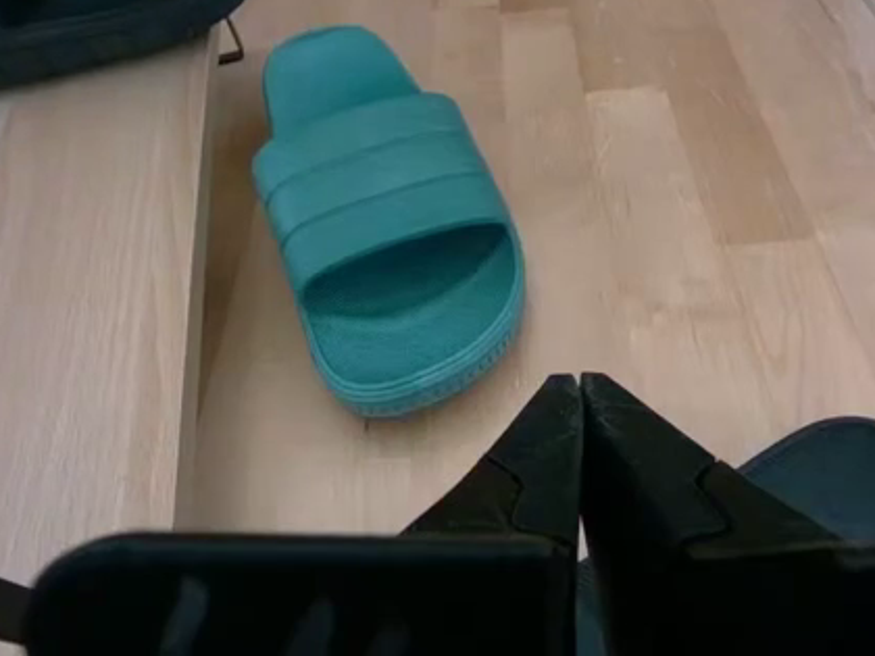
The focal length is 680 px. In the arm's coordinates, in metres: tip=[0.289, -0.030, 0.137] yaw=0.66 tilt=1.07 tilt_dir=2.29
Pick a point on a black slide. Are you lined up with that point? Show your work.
Black slide: at (34, 7)
Spot straight below the gripper: (592, 643)
Error right in the image ≈ -0.283 m
Error up in the image ≈ 0.301 m
Image right, in the arm's axes = (cos(yaw), sin(yaw)) = (cos(0.66), sin(0.66)) = (0.790, 0.613)
Image up, in the arm's axes = (-sin(yaw), cos(yaw)) = (-0.613, 0.790)
Move = error right · image right + error up · image up = -0.283 · (0.790, 0.613) + 0.301 · (-0.613, 0.790) = (-0.408, 0.064) m
Target = tip + move = (0.289, -0.030) + (-0.408, 0.064) = (-0.119, 0.034) m
Distance to move = √((-0.408)² + 0.064²) = 0.413 m
Lined up (within 0.02 m)? 0.413 ≥ 0.02, so no
